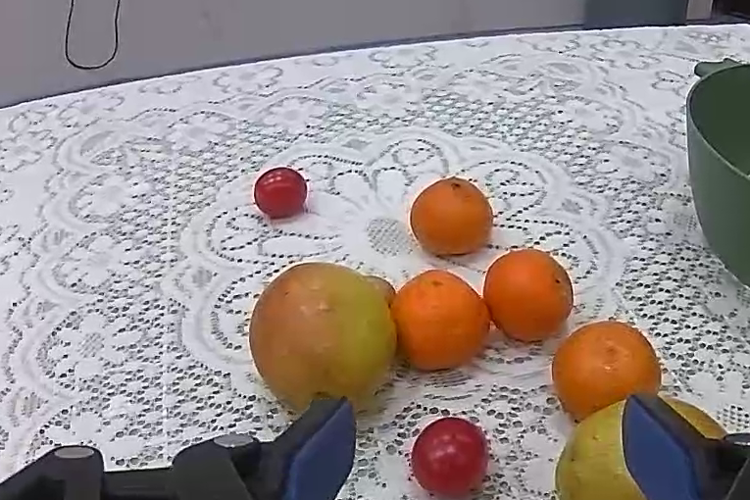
At what distance from the camera does the red cherry tomato near (453, 448) appear?
Options: 3.8 inches | 18.4 inches | 6.4 inches | 10.9 inches
10.9 inches
Does the red cherry tomato near (453, 448) fit in 3 inches of space side to side?
Options: No | Yes
Yes
